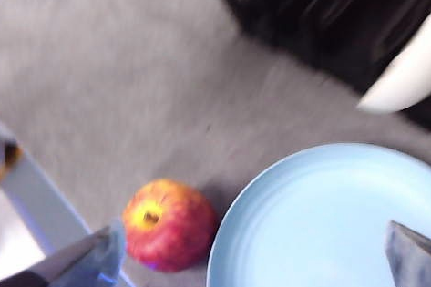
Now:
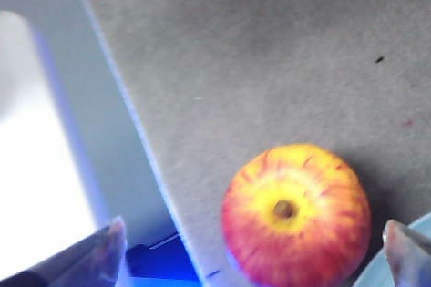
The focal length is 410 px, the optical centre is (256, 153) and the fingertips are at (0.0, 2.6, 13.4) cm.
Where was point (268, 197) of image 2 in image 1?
[139, 214]
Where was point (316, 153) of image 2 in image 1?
[158, 183]
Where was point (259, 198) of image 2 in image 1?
[134, 216]
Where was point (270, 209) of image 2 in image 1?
[141, 219]
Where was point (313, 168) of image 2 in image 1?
[156, 190]
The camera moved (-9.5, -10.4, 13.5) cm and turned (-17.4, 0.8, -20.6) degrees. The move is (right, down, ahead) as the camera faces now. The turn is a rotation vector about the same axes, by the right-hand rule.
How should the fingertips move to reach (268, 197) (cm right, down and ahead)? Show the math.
Same point in image 1: (139, 214)
Lens distortion: small
Without the rotation = (139, 214) rotated by (17.4, -0.8, 20.6) degrees = (139, 44)
Shift in y = 44 - 197 = -153 px
Pixels from centre = 44 - 153 = -109 px
Depth = (focal length · move down - pixels from centre · move ahead) / shift = (410 · (-10.4) - (-109) · 13.5) / (-153) = (-4264 - (-1471.5)) / (-153) = -2792.5 / (-153) = 18.3 cm
Right of the camera = (x - centre x) · depth / focal length = (268 - 256) · 18.3 / 410 = 0.5 cm
Down from the camera = (y - centre y) · depth / focal length = (197 - 153) · 18.3 / 410 = 2.0 cm
From the fingertips = (right, down, depth) - fingertips = (0.5, 2.0, 18.3) - (0.0, 2.6, 13.4) = (0.5, -0.6, 4.9) cm
Between the fingers? no
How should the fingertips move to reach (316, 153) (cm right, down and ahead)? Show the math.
Same point in image 1: (158, 183)
Lens distortion: small
Without the rotation = (158, 183) rotated by (17.4, -0.8, 20.6) degrees = (167, 20)
Shift in x = 167 - 316 = -149 px
Pixels from centre = 167 - 256 = -89 px
Depth = (focal length · move right - pixels from centre · move ahead) / shift = (410 · (-9.5) - (-89) · 13.5) / (-149) = (-3895 - (-1201.5)) / (-149) = -2693.5 / (-149) = 18.1 cm
Right of the camera = (x - centre x) · depth / focal length = (316 - 256) · 18.1 / 410 = 2.6 cm
Down from the camera = (y - centre y) · depth / focal length = (153 - 153) · 18.1 / 410 = 0.0 cm
From the fingertips = (right, down, depth) - fingertips = (2.6, 0.0, 18.1) - (0.0, 2.6, 13.4) = (2.6, -2.6, 4.7) cm
Between the fingers? no
